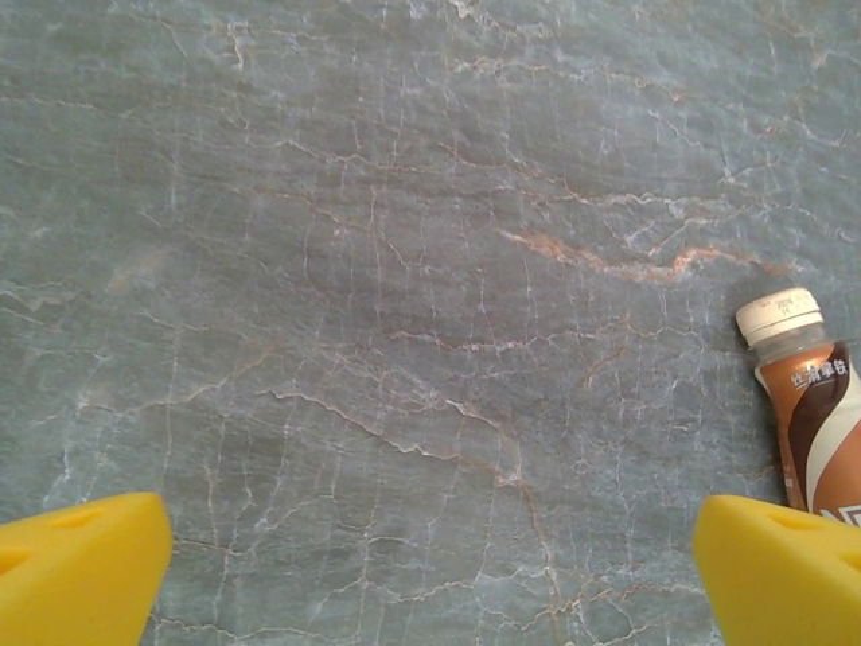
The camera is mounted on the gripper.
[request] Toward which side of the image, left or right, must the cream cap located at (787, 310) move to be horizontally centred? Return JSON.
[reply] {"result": "left"}
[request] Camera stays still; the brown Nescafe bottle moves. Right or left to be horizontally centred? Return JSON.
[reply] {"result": "left"}
